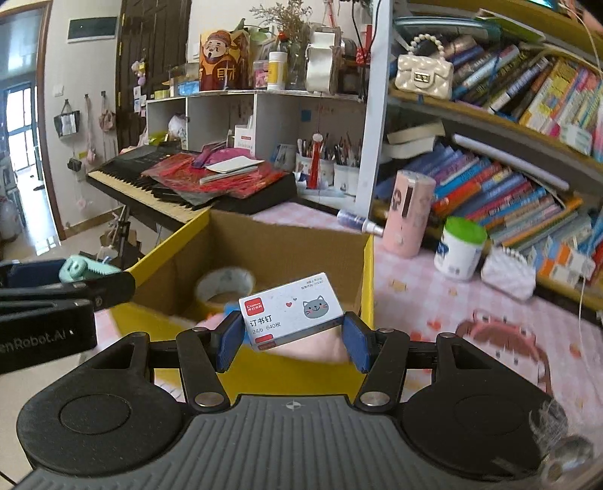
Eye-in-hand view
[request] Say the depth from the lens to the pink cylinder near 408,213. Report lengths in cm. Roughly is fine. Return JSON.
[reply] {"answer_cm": 51}
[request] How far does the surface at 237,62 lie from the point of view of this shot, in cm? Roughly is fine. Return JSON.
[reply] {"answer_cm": 81}
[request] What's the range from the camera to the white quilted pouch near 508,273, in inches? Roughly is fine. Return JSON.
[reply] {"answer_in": 17}
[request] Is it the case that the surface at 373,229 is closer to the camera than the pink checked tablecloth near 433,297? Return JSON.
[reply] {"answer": false}
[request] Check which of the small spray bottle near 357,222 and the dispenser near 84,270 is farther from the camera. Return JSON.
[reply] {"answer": "small spray bottle"}
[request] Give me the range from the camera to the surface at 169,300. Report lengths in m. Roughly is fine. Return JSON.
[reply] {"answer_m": 0.33}
